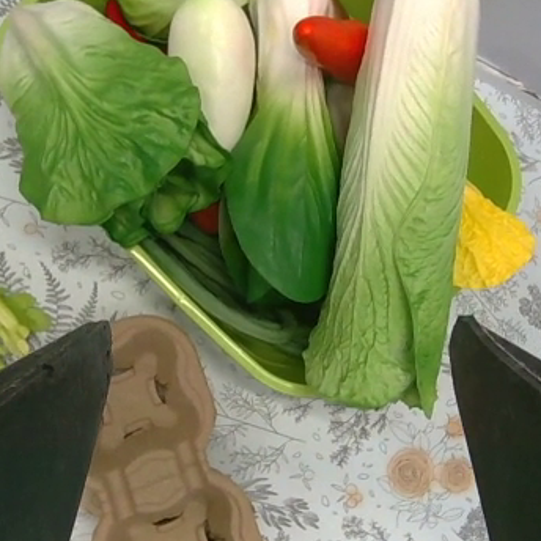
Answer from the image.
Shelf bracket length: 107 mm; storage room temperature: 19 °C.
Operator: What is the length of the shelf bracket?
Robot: The shelf bracket is 107 mm long.
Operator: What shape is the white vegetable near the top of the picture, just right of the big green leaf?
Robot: Oval, like an elongated egg
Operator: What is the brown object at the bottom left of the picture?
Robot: It is a molded cardboard drink carrier.
Operator: What forward advance puts the fingertips level with the cardboard carrier located at (161, 502) in millimeters? A rough figure will do. Just the number.
Robot: 52
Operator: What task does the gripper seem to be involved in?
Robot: It seems to be picking up or sorting vegetables in a container.
